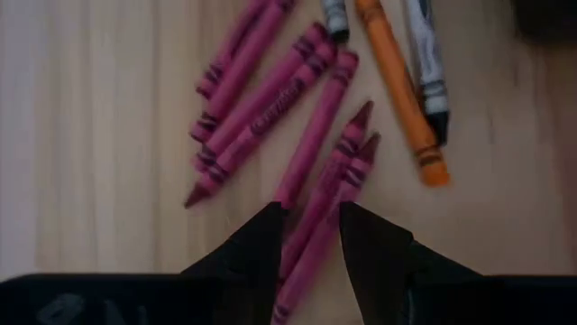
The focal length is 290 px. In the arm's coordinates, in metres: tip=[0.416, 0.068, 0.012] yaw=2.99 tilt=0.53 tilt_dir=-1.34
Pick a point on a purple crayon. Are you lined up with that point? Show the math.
Purple crayon: pixel (317, 210)
Spot straight below the gripper: (318, 215)
Error right in the picture ≈ -0.001 m
Error up in the picture ≈ 0.002 m
Picture right, in the arm's axes = (cos(yaw), sin(yaw)) = (cos(2.99), sin(2.99)) = (-0.989, 0.151)
Picture up, in the arm's axes = (-sin(yaw), cos(yaw)) = (-0.151, -0.989)
Move = error right · picture right + error up · picture up = -0.001 · (-0.989, 0.151) + 0.002 · (-0.151, -0.989) = (0.001, -0.002) m
New position = tip + move = (0.416, 0.068) + (0.001, -0.002) = (0.417, 0.066) m
Length of the move = √(0.001² + (-0.002)²) = 0.002 m
Lined up (within 0.02 m)? 0.002 < 0.02, so yes
